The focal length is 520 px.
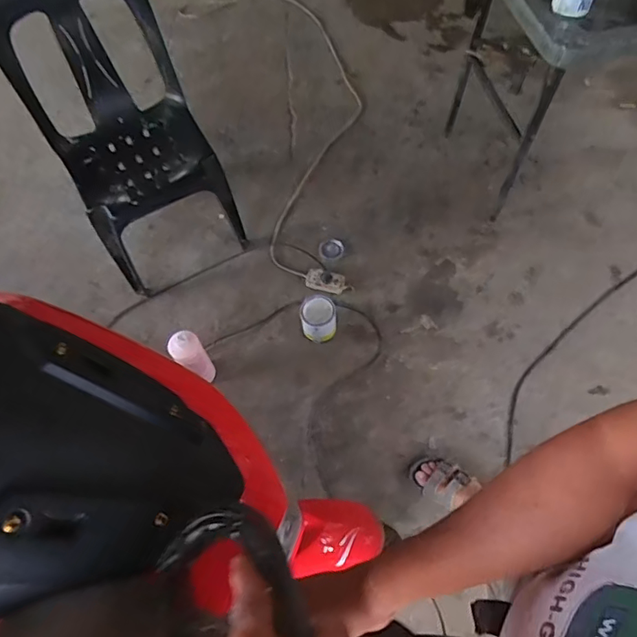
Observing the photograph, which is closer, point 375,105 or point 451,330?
point 451,330

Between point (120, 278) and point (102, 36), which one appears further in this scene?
point (102, 36)

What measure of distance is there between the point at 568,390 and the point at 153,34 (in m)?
1.44

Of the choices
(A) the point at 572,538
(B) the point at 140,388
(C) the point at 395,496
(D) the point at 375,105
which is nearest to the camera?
(A) the point at 572,538

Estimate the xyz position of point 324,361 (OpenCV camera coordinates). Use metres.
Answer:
(0.018, 0.124, 1.501)

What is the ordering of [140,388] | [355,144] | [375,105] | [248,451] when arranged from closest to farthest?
[140,388] < [248,451] < [355,144] < [375,105]

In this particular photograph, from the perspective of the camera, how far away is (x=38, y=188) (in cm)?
176.6

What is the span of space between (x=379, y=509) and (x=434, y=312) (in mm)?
588

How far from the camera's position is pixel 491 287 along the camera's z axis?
5.245ft

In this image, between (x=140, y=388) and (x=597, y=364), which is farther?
(x=597, y=364)

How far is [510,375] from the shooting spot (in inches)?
57.40

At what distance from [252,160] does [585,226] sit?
3.666 ft

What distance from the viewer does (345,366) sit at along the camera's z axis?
1.50 metres

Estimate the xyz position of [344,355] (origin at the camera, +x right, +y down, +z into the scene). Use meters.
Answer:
(0.074, 0.106, 1.510)

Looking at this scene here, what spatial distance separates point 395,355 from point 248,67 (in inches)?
52.39

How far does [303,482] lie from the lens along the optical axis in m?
1.35

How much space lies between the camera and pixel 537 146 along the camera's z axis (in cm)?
179.7

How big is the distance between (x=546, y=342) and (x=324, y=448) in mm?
701

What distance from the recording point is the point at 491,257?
1636 mm

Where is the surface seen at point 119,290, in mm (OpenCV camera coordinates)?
(-617, -87, 1609)

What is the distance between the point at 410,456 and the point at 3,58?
1.39 m

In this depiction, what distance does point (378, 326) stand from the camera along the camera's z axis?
5.069 feet

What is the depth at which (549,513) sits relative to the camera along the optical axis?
37.9 cm
